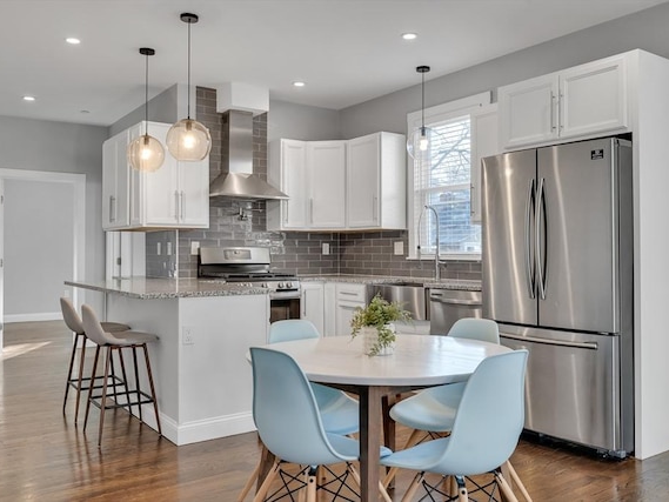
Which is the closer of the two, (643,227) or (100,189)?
(643,227)

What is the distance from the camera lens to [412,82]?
5.74m

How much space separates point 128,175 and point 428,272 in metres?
2.90

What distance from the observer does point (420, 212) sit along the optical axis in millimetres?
5795

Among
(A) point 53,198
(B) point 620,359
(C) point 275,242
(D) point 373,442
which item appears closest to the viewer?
(D) point 373,442

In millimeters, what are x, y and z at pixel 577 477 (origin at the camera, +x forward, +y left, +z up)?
(3151, -1263, -1177)

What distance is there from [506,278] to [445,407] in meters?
1.34

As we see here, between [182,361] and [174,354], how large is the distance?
0.25ft

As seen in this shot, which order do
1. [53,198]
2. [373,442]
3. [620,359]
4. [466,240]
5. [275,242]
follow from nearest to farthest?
[373,442] < [620,359] < [466,240] < [275,242] < [53,198]

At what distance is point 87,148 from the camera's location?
769 cm

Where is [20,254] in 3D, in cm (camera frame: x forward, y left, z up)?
(1066, 541, -6)

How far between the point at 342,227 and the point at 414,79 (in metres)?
1.58

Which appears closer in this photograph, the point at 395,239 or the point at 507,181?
the point at 507,181

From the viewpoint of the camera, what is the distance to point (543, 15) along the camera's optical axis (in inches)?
162

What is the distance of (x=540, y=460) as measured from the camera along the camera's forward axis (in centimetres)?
344

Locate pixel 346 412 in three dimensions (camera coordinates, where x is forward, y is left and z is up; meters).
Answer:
(2.70, -0.05, -0.71)

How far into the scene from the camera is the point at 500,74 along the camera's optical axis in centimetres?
500

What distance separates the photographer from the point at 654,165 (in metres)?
3.54

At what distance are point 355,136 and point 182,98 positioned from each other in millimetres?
1879

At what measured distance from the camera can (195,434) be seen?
3.80 metres

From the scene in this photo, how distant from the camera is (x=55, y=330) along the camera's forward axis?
9.31 m

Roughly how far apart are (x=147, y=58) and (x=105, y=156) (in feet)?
5.60

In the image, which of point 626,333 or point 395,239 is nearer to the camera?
point 626,333
